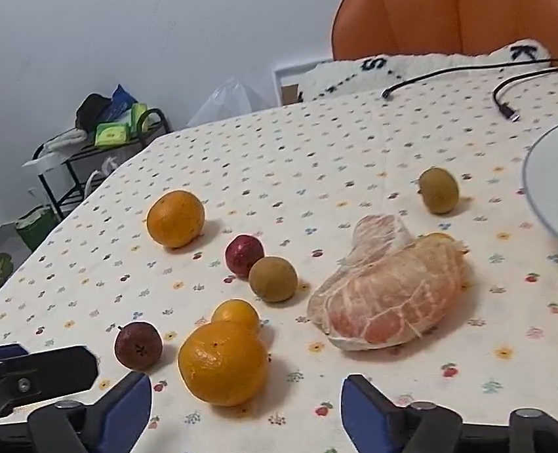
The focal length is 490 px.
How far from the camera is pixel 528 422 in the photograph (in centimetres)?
8.1

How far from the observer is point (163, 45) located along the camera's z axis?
182.6 cm

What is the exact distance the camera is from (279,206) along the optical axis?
0.366 meters

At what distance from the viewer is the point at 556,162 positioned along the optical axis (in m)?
0.254

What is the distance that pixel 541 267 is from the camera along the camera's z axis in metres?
0.230

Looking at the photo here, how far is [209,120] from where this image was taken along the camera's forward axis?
1.662 m

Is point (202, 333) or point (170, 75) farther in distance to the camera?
point (170, 75)

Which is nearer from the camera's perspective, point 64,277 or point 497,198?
point 497,198

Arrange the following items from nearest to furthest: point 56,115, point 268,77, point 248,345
point 248,345 → point 268,77 → point 56,115

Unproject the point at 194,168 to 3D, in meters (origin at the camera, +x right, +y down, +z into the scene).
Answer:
(-0.086, -0.060, 0.496)

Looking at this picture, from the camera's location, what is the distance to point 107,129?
183.9 centimetres

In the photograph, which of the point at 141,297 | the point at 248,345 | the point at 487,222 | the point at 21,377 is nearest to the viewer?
the point at 21,377

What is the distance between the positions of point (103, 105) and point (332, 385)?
1.920 m

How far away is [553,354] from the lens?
0.596ft

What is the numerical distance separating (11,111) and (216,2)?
1206mm

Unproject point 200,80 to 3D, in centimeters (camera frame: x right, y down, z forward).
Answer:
(-30.6, -58.7, 188.0)

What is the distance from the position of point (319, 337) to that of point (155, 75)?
73.75 inches

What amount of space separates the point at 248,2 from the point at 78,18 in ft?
2.434

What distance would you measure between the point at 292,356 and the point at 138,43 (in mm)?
1889

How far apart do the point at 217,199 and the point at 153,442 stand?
23.9 centimetres

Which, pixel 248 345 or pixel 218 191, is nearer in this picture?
pixel 248 345

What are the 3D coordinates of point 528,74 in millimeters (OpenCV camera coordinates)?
(271, -168, 463)

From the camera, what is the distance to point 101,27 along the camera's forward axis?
182.5cm
